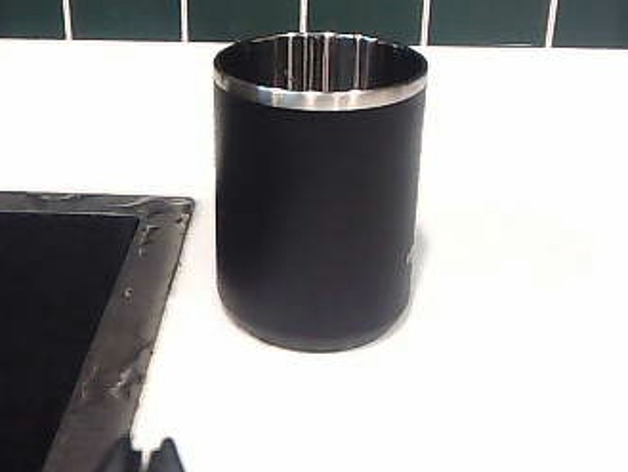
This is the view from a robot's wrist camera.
Query: What's the biggest dimension of the black mug located at (321, 109)?
Options: 19.6cm | 13.4cm
Result: 13.4cm
Query: Any idea how wide the black mug located at (321, 109) is?
Options: 3.6cm | 7.9cm
Result: 7.9cm
